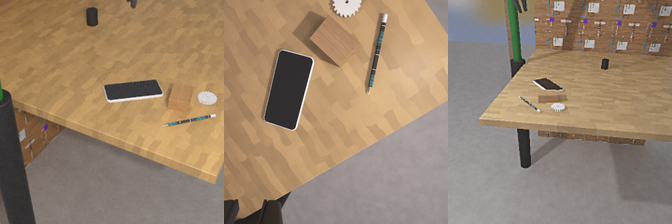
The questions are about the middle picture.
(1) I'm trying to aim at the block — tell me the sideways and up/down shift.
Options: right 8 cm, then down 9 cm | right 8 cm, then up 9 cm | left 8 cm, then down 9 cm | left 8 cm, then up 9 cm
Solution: right 8 cm, then up 9 cm
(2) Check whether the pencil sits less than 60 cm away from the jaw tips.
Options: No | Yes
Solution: Yes
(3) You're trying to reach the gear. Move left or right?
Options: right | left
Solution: right
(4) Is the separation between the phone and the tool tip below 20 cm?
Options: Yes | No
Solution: No
